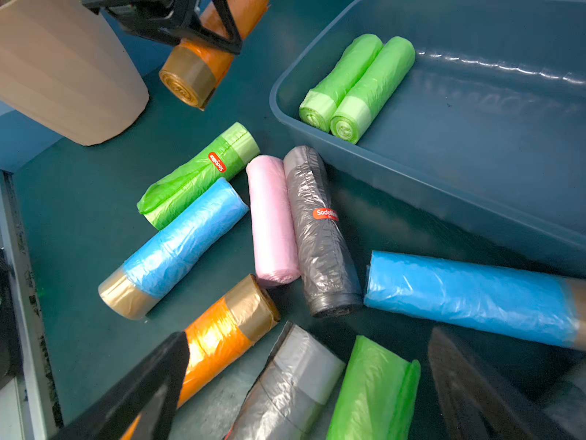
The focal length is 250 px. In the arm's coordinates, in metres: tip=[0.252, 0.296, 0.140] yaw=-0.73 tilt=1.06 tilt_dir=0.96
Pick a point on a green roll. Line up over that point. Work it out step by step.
Green roll: pixel (372, 393)
Where the gripper would land: (332, 367)
Gap right in the image ≈ 0.025 m
Gap up in the image ≈ -0.013 m
Image right, in the arm's axes = (cos(yaw), sin(yaw)) = (cos(-0.73), sin(-0.73)) = (0.745, -0.667)
Image up, in the arm's axes = (-sin(yaw), cos(yaw)) = (0.667, 0.745)
Move = gap right × image right + gap up × image up = 0.025 × (0.745, -0.667) + (-0.013) × (0.667, 0.745) = (0.010, -0.026) m
Target = tip + move = (0.252, 0.296) + (0.010, -0.026) = (0.262, 0.270) m
Distance to move = √(0.010² + (-0.026)²) = 0.028 m
Lined up already (within 0.02 m)? 0.028 ≥ 0.02, so no
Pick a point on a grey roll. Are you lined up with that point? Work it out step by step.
Grey roll: pixel (290, 389)
Where the gripper would land: (332, 367)
Gap right in the image ≈ -0.028 m
Gap up in the image ≈ -0.012 m
Image right, in the arm's axes = (cos(yaw), sin(yaw)) = (cos(-0.73), sin(-0.73)) = (0.745, -0.667)
Image up, in the arm's axes = (-sin(yaw), cos(yaw)) = (0.667, 0.745)
Move = gap right × image right + gap up × image up = -0.028 × (0.745, -0.667) + (-0.012) × (0.667, 0.745) = (-0.029, 0.010) m
Target = tip + move = (0.252, 0.296) + (-0.029, 0.010) = (0.223, 0.306) m
Distance to move = √((-0.029)² + 0.010²) = 0.031 m
Lined up (within 0.02 m)? 0.031 ≥ 0.02, so no
